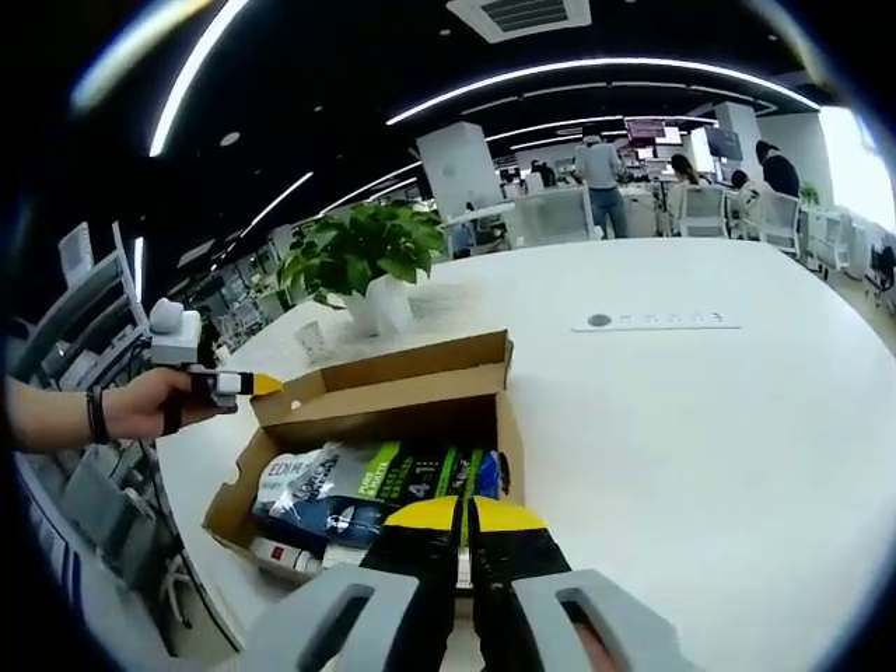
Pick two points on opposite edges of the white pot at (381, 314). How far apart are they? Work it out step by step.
Real size ≈ 13.0 cm
Edges: (356, 324), (406, 298)
Apparent size = √((406 - 356)² + (324 - 298)²) = 56 px
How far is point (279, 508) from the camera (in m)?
0.18
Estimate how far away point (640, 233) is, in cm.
236.3
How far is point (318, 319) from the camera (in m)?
1.03
